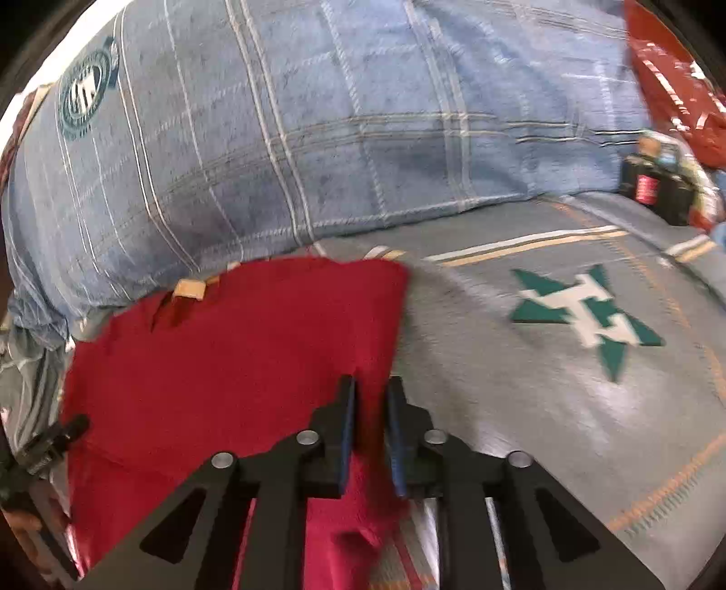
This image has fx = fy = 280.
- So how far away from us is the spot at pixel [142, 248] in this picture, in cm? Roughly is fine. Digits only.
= 24
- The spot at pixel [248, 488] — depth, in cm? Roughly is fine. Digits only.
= 6
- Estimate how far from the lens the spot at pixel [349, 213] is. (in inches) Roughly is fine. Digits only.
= 9
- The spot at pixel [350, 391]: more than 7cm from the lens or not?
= yes
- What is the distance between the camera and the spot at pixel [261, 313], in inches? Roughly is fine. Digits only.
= 7
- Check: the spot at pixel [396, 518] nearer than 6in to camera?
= yes
